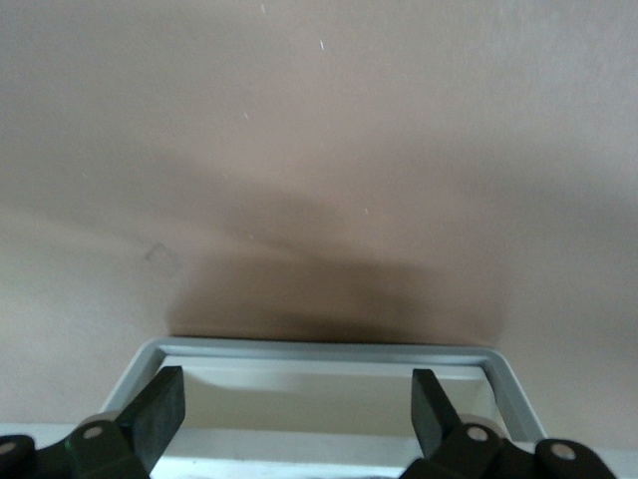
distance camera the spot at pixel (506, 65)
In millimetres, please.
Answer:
209 millimetres
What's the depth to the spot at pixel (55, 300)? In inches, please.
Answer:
12.3 inches
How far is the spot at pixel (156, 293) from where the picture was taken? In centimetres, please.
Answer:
30.2 centimetres
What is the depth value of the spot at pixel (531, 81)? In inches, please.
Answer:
8.3 inches
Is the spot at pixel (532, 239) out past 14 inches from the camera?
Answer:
no
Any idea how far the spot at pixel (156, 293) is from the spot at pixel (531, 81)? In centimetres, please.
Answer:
29.2 centimetres
